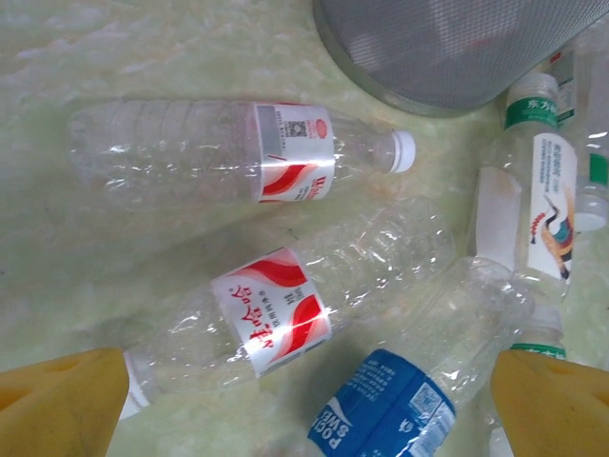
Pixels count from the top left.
To center on the white-capped bottle at column 238, row 153, the arm must translate left.
To center on the blue-label bottle at column 381, row 408, the arm must translate right.
To center on the slanting bottle at column 285, row 309, the arm must translate left.
To center on the green-white bottle at column 546, row 205, the arm must translate right.
The forward distance from the fingertips along the tool axis to the slanting bottle at column 285, row 309 is 85 mm.
Along the gripper's pointing direction, the green-white bottle at column 546, row 205 lies ahead of the fingertips by 176 mm.
The fingertips would draw level with the blue-label bottle at column 381, row 408 after a forward move of 61 mm.
The white-capped bottle at column 238, row 153 lies at roughly 228 mm from the camera.
